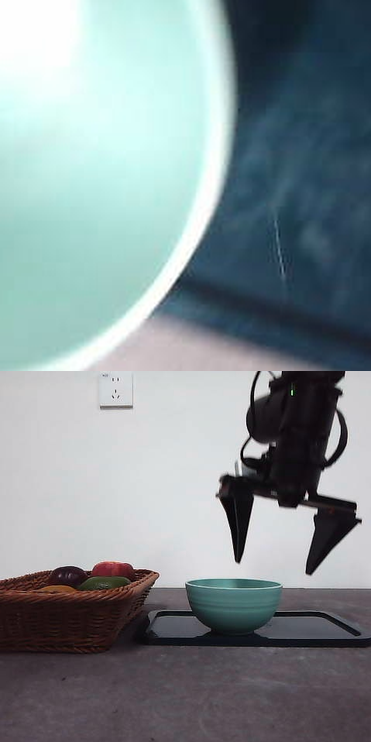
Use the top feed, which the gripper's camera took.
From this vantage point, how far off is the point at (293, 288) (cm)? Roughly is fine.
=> Depth: 21 cm.
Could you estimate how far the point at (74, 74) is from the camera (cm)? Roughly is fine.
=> It's roughly 20 cm from the lens.
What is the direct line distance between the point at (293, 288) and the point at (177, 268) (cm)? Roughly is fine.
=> approx 7 cm
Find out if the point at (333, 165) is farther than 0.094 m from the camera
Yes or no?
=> Yes.
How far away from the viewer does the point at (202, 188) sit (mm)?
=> Its depth is about 144 mm.
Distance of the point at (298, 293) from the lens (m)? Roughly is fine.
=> The point at (298, 293) sits about 0.21 m away.
